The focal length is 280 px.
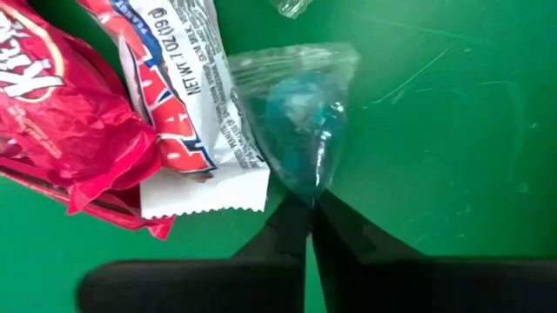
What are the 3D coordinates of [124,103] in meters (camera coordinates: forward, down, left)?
(0.077, -0.014, 0.042)

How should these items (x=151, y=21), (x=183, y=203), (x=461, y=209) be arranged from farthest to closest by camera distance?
(x=461, y=209) > (x=183, y=203) > (x=151, y=21)

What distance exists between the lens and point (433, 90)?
0.094 m

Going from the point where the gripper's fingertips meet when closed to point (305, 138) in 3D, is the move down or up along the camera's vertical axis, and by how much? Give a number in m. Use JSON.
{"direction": "up", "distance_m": 0.024}

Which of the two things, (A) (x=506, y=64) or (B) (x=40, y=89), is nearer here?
(B) (x=40, y=89)

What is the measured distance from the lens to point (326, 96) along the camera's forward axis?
0.302 ft

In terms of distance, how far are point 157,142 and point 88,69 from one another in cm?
2.7

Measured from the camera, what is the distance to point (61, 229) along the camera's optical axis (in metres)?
0.120

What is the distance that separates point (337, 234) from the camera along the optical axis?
68mm

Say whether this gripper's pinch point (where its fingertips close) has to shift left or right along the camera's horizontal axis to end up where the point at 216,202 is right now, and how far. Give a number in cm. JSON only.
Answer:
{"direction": "left", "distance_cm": 3.0}

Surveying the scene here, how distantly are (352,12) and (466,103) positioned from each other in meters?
0.051

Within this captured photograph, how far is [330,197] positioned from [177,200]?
0.161 ft

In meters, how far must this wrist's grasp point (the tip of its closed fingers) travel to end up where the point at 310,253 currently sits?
0.028

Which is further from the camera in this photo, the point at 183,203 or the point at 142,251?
the point at 142,251

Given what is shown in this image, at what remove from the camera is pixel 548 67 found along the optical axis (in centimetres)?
9.1

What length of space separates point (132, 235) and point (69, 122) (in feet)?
0.214

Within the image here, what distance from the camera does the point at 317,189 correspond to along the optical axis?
0.313 feet

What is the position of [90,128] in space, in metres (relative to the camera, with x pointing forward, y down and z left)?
(0.073, -0.007, 0.049)

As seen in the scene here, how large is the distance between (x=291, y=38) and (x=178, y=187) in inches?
2.31

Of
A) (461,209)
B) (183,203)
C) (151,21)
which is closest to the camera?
(151,21)

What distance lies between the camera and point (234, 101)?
84 millimetres

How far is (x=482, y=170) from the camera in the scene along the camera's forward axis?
0.346 feet

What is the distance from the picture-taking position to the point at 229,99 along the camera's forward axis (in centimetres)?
8.1

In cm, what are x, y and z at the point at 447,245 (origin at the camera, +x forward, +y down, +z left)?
(12.0, 3.8, -7.3)

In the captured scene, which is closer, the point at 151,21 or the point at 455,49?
the point at 151,21

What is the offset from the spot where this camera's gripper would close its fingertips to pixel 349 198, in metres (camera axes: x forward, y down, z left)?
(0.002, -0.002, -0.018)

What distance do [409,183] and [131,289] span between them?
101 millimetres
